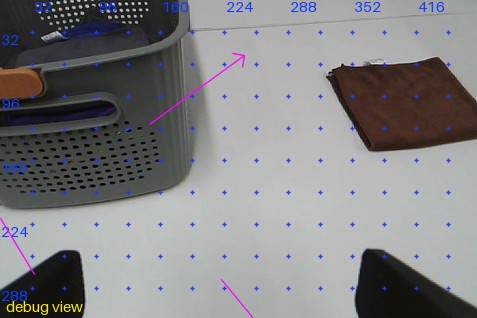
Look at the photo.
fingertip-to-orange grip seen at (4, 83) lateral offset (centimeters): left by 15.4
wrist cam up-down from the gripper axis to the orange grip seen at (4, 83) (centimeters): up by 3.1
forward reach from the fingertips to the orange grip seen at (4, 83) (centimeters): 19.1
